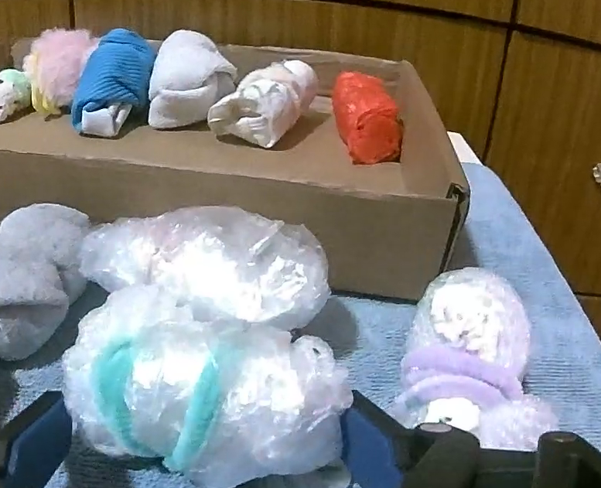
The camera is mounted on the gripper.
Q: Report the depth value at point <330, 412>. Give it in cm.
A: about 11.6 cm
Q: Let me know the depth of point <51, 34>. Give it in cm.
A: about 32.9 cm
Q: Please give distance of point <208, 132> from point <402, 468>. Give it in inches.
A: about 10.1 in
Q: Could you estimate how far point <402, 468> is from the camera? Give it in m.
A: about 0.092 m
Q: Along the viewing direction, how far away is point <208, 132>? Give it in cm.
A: about 31.8 cm
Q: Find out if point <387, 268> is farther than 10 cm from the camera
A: yes
